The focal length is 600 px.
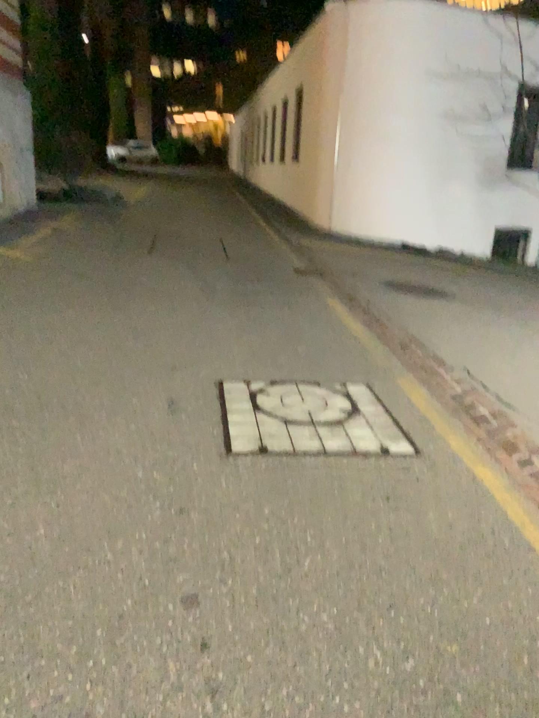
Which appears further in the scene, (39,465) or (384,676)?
(39,465)

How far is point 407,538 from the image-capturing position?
2672 millimetres

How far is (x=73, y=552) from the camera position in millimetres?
2416

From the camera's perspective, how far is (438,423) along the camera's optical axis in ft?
12.7

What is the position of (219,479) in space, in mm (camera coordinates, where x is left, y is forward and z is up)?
(252, 3053, -656)

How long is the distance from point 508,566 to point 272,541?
1.01 meters

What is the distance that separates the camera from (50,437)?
3.31m

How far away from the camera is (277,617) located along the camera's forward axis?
7.10 ft

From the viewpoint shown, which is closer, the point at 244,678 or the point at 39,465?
the point at 244,678

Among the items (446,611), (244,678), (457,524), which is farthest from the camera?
(457,524)

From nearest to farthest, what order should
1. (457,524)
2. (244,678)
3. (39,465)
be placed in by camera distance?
(244,678) → (457,524) → (39,465)

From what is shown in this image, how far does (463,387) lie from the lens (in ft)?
14.7

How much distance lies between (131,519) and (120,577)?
1.29 feet

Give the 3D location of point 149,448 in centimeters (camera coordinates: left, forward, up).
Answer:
(66, 330, -54)

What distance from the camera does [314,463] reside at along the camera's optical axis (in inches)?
129

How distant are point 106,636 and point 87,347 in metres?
3.05

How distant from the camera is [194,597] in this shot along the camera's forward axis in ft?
7.30

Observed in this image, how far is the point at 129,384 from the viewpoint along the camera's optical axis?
4137 millimetres

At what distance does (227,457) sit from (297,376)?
139 cm

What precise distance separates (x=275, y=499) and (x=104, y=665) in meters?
1.19

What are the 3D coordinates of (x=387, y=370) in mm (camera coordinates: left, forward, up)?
(-949, 4770, -153)

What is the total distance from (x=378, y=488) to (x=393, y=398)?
4.08 feet

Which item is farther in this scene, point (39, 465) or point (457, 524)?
point (39, 465)
